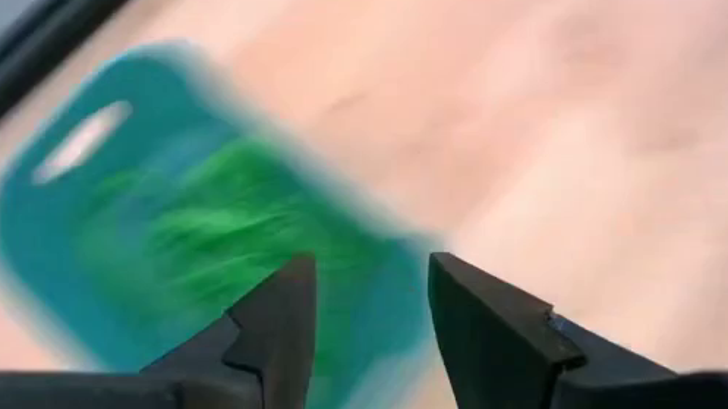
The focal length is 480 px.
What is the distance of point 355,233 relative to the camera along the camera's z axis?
0.211 metres

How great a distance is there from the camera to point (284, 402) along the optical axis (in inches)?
2.81

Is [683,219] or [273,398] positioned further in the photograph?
[683,219]

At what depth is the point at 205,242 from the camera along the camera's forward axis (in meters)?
0.209

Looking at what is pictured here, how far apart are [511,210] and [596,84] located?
0.074 meters

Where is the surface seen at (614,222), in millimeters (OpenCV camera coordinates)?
(109, 8, 216)

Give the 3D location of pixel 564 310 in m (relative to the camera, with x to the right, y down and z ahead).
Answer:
(0.085, 0.045, 0.208)

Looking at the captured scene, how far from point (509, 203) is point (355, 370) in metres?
0.100

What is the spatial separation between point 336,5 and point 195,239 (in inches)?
5.27

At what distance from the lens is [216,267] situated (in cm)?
20.7

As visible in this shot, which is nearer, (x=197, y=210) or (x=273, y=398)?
(x=273, y=398)

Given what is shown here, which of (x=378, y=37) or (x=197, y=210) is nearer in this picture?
(x=197, y=210)

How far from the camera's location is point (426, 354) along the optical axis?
0.670 ft

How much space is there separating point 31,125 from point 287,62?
0.132 m

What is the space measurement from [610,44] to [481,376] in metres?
0.207

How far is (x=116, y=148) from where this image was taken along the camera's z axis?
0.189 m

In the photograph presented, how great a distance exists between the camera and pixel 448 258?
0.336 feet

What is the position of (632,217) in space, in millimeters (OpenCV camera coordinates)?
(117, 6, 216)

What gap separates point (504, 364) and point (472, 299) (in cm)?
1.3

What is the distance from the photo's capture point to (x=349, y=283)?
207 millimetres

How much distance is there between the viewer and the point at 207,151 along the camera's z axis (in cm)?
21.8
